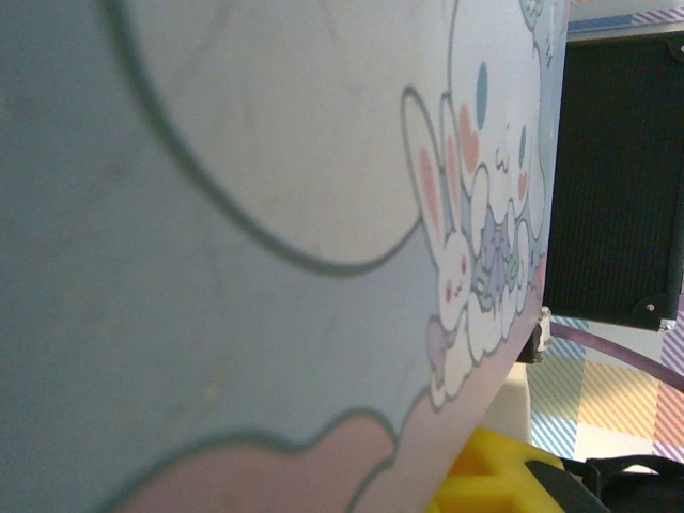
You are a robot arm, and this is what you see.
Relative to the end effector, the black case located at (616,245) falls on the right.
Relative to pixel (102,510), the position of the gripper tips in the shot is higher.
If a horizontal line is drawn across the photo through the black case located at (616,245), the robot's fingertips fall below it.
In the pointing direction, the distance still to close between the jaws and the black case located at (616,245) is 31.3 cm.
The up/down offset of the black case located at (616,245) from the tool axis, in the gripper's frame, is 10.0 cm down.
